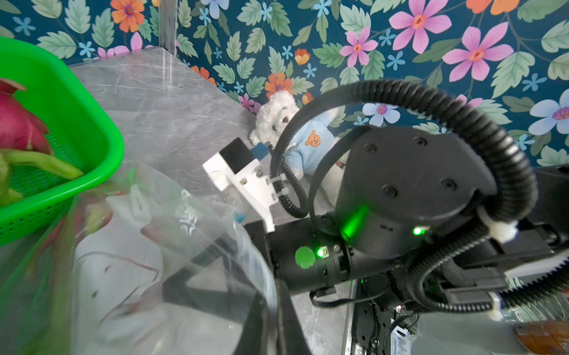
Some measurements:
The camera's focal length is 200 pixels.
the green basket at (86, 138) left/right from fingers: left by 28.3 centimeters
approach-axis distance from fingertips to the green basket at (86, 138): 22.8 centimeters
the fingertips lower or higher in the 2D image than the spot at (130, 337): higher
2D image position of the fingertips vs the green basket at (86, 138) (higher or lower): lower
